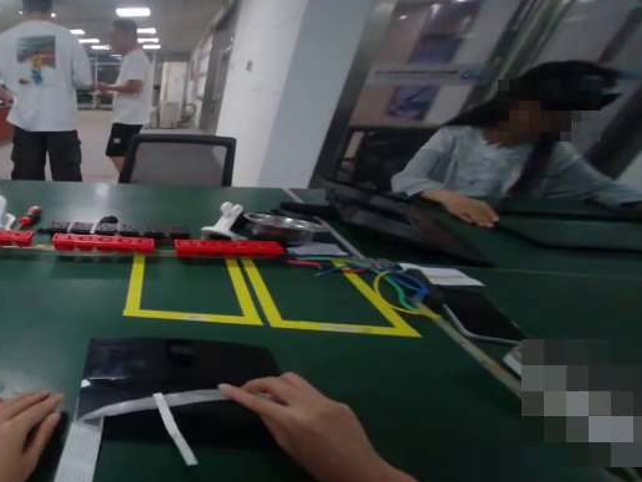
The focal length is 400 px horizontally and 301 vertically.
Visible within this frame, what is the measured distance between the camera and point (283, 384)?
37.4 cm

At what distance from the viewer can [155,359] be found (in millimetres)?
433

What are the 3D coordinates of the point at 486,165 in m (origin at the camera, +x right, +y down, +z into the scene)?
(0.462, -0.317, 1.752)

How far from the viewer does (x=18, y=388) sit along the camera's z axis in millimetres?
328

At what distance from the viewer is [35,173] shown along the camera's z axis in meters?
2.452

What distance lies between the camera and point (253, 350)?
0.492 metres

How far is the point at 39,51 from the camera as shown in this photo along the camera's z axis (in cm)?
195.7

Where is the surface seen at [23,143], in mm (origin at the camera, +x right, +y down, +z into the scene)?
(-1808, -923, 2204)

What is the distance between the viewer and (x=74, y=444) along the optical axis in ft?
0.949

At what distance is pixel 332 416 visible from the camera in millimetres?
358

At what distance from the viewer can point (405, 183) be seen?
1595mm
